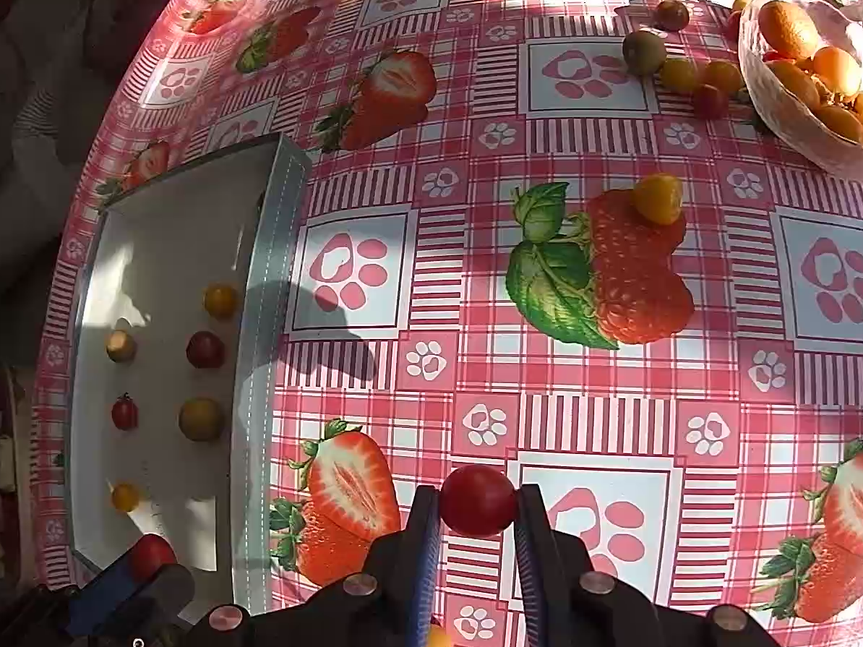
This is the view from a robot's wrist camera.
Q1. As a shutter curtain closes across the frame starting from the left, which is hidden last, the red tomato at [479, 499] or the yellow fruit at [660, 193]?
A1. The yellow fruit

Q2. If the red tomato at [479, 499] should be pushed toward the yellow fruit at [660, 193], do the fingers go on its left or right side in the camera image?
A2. Left

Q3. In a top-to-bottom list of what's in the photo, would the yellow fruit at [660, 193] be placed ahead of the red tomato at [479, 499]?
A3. Yes

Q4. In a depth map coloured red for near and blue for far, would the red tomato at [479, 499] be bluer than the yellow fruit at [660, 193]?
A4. No

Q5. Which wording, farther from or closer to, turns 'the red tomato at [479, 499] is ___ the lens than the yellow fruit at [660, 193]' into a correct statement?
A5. Closer to

